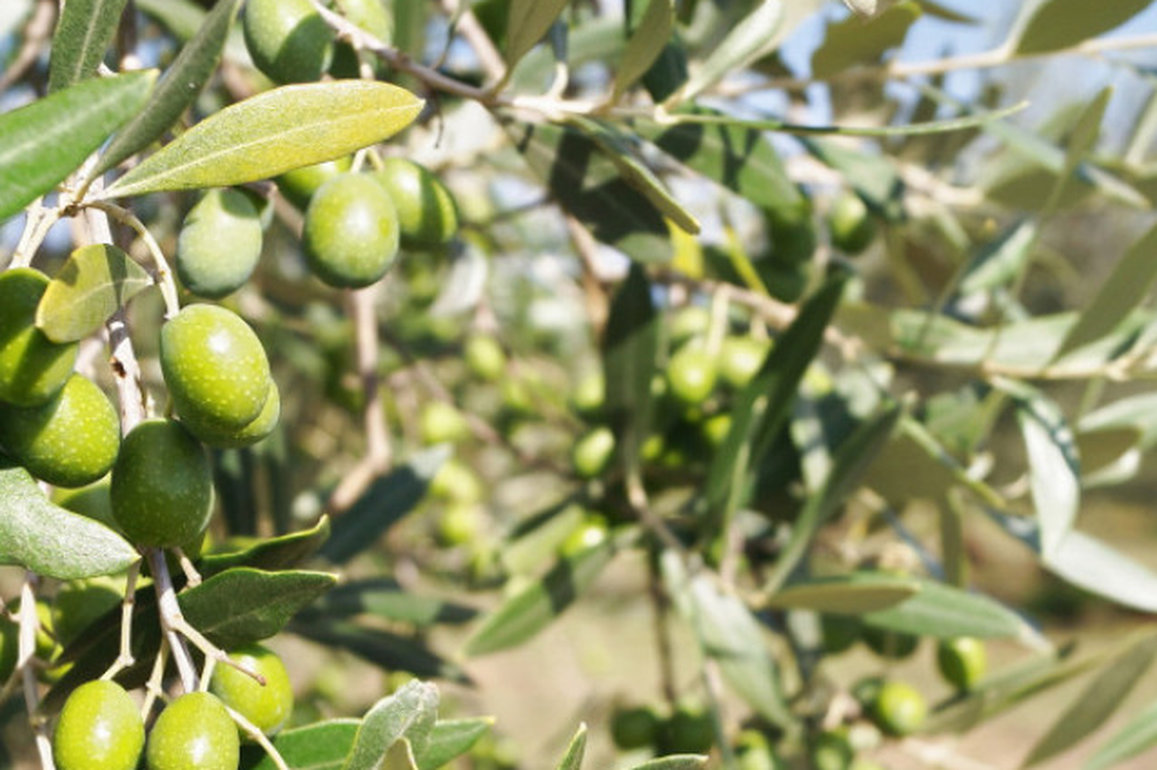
How much distance separates the camera from the unripe olive at (20,342)?
Answer: Roughly 30.6 cm.
At what distance from the camera does the point at (353,227) appear?
Answer: The point at (353,227) sits about 37.2 cm away.
At what distance from the camera does the point at (204,246) appear?
Answer: I'd say 34.1 cm.
What distance separates the point at (298,113) from the camera?
Answer: Its depth is about 32.2 cm.
Quick one: depth of the point at (51,411)?
Answer: 31.3 cm from the camera.
So how far is the point at (51,411) from the unripe olive at (20,342)?
Answer: roughly 1.3 cm
